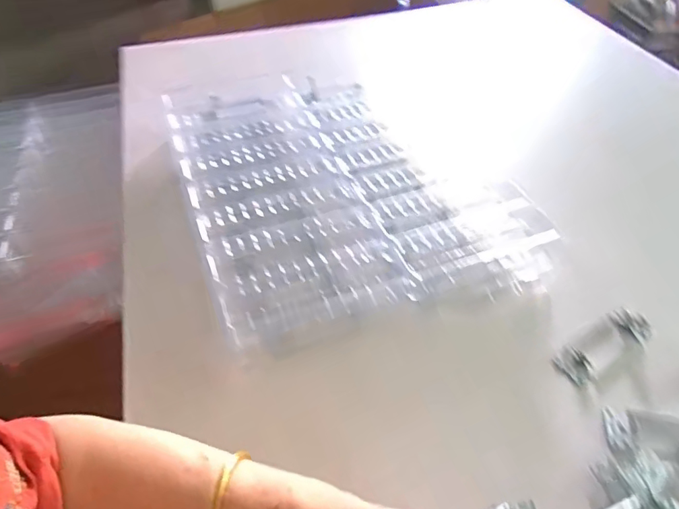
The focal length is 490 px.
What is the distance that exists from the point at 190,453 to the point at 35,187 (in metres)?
0.59

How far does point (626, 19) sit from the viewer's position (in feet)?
6.37

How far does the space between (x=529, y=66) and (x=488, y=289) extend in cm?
72.2

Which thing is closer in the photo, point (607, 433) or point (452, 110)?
point (607, 433)

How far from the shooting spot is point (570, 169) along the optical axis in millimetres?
1053

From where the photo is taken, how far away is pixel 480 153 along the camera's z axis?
1097mm

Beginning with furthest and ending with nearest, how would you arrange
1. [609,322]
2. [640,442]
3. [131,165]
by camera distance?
[131,165] → [609,322] → [640,442]

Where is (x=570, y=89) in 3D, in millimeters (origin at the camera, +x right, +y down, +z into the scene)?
(464, -331, 986)

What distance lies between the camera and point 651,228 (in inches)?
38.96

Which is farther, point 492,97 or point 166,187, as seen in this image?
point 492,97

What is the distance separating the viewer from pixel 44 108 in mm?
860

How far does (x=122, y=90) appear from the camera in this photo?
85.5 cm

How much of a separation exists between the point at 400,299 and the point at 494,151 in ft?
2.50

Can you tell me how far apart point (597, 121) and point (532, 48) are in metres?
0.20

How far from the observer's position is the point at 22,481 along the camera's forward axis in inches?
11.69

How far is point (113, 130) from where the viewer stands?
814mm

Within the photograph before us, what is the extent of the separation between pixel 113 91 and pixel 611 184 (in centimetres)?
98.7

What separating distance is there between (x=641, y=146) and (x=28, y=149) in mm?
1100

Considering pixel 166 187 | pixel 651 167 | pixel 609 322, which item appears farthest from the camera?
pixel 651 167

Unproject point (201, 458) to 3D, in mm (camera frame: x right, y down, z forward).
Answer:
(-91, 135, 324)

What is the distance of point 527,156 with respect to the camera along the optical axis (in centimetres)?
109.2

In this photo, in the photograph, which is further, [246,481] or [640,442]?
[640,442]

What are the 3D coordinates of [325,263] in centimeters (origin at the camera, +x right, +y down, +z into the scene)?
(-1.4, 0.9, 48.1)
